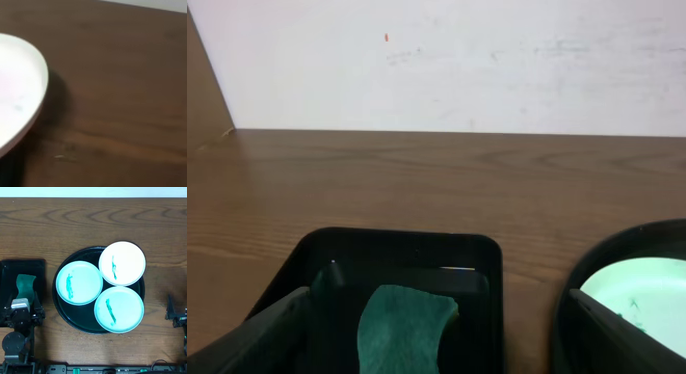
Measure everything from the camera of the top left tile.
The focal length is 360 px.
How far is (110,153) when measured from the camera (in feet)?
1.088

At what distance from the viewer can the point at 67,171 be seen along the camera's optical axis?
1.033ft

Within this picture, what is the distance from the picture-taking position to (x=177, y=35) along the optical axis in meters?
0.521

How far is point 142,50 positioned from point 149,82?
0.243 feet

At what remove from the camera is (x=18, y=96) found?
0.339 m

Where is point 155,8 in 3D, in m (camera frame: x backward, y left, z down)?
(-0.598, -0.108, -0.148)

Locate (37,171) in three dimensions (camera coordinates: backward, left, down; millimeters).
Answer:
(-315, 45, 64)

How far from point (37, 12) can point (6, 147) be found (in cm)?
32.4

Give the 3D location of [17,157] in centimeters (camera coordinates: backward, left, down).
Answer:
(-32.4, 6.4, 5.4)

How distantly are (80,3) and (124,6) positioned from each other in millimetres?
74

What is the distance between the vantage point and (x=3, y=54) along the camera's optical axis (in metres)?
0.378

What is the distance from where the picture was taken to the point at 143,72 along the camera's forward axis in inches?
17.28

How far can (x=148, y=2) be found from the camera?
0.596 m

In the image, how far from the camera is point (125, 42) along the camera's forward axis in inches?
19.59

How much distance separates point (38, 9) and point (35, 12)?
0.036 ft

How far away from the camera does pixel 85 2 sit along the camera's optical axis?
598 millimetres
